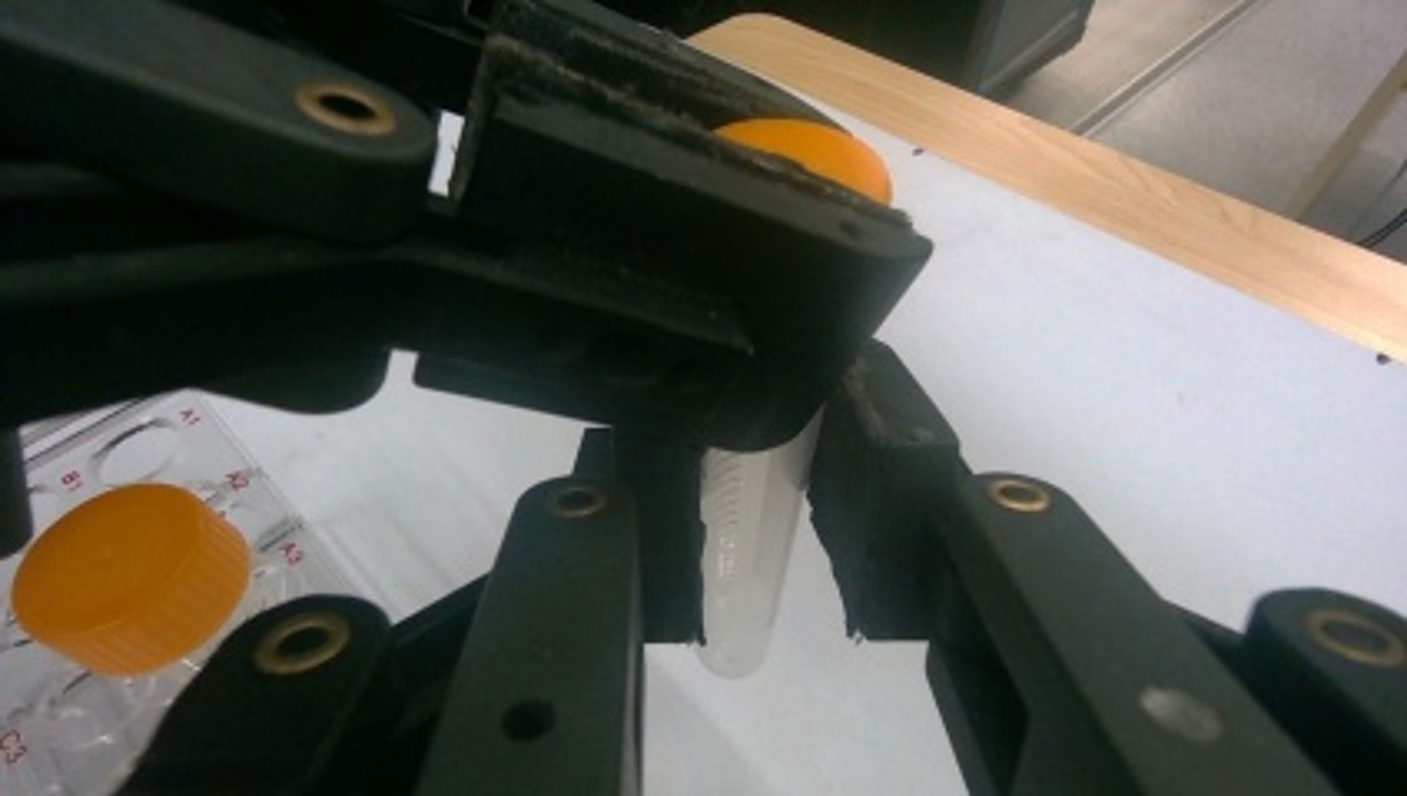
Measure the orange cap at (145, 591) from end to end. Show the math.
Real span ~ 2.3 cm
Endpoints: (58, 522), (204, 638)
Apparent span = sqrt((204 - 58)**2 + (638 - 522)**2) = 186 px
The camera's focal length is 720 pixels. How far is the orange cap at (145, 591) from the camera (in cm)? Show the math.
Distance from the camera = focal length * real span / apparent span = 720 * 2.3 / 186 = 8.9 cm
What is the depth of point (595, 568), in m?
0.06
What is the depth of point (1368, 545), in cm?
21.7
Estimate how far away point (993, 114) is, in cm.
40.9
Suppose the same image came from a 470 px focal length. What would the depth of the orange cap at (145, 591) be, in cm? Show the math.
Distance from the camera = focal length * real span / apparent span = 470 * 2.3 / 186 = 5.8 cm
